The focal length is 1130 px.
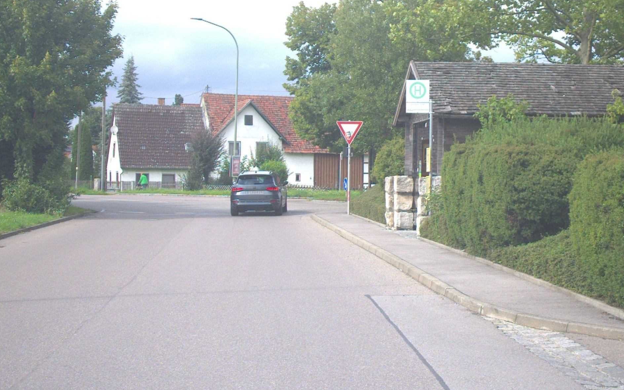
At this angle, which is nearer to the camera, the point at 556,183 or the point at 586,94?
the point at 556,183

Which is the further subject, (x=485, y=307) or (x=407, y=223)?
(x=407, y=223)

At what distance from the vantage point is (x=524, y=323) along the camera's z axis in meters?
11.3

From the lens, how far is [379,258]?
20079 millimetres

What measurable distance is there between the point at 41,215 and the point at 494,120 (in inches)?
645

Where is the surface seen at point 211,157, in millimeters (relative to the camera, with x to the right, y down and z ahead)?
(-6689, -2485, 75416)

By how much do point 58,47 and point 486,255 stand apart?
77.2 feet

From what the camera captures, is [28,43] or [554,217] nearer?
[554,217]

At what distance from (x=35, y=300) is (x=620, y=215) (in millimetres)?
7064

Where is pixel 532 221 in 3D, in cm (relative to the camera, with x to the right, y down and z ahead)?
(300, 36, 1545)

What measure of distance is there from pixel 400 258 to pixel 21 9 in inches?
850

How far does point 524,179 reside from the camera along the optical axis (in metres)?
15.2

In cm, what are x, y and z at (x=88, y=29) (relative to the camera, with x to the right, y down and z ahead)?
(-774, -568, 3910)

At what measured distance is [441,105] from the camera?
22.4m

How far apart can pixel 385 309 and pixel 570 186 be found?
3605 millimetres

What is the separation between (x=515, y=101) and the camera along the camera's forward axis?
2274cm

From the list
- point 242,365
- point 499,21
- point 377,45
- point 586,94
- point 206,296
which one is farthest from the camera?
point 377,45

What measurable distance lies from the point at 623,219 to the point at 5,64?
2877 cm

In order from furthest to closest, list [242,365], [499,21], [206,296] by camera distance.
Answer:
[499,21], [206,296], [242,365]

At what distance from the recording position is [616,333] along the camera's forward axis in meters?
10.2

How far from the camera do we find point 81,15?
37.7 m

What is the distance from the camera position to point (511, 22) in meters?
32.7

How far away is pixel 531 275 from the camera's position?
48.4 ft
